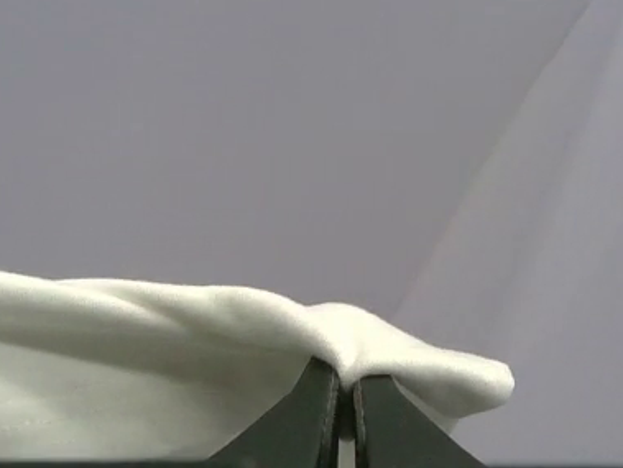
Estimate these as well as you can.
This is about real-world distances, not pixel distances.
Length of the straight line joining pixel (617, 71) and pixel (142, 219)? 48.9 cm
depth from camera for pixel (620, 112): 52.8 cm
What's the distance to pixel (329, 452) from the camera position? 8.2 cm
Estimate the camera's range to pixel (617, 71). 55.2 cm
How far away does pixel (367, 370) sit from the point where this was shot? 11.8 cm
